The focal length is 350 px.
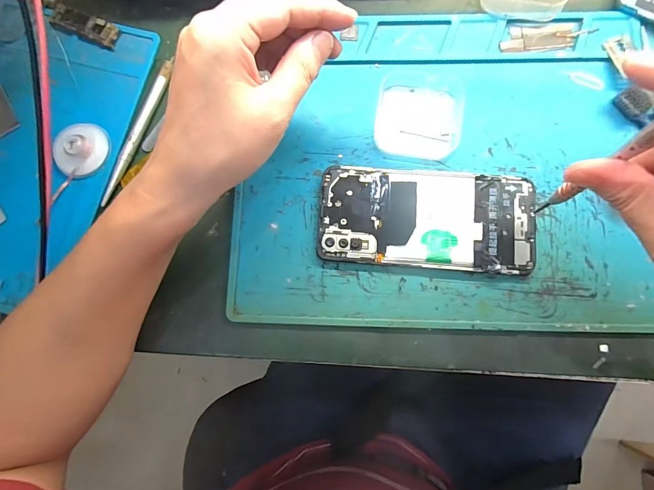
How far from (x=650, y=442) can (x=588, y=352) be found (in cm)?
96.2

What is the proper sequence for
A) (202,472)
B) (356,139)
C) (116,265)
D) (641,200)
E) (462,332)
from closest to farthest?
1. (641,200)
2. (116,265)
3. (462,332)
4. (356,139)
5. (202,472)

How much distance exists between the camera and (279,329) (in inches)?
9.93

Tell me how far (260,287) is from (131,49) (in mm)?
228

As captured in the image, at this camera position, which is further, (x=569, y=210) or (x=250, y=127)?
(x=569, y=210)

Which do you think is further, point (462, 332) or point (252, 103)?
point (462, 332)

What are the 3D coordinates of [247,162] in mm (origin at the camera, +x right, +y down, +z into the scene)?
(-42, -44, 186)

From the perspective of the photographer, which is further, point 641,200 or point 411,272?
point 411,272

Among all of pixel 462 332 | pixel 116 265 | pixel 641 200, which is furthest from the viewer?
pixel 462 332

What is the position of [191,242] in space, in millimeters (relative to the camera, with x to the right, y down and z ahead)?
(-104, -2, 268)

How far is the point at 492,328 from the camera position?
0.804 ft

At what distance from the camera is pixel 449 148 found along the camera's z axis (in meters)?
0.269

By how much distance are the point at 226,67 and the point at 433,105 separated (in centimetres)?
17.0

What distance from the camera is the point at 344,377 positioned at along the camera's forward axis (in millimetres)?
484

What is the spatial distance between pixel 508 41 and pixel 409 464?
42.0cm

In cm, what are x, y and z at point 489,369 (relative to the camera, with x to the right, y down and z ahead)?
(11.4, 8.7, 24.4)

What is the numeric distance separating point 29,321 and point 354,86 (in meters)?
0.268

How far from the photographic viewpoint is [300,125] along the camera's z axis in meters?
0.279

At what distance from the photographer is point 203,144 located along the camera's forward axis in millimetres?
178

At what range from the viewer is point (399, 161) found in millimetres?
269

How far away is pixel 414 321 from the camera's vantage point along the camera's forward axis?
24.9 centimetres

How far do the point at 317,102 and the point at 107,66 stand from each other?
176mm

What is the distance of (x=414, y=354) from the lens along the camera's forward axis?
0.246 meters
